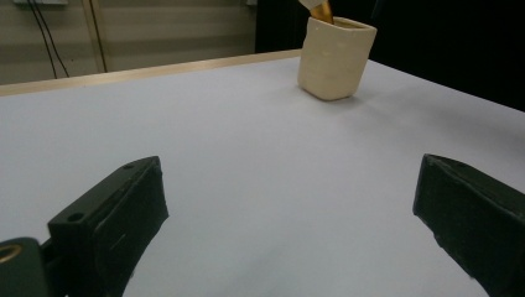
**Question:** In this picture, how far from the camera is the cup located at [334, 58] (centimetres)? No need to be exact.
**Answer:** Roughly 38 cm.

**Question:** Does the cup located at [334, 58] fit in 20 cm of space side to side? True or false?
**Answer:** true

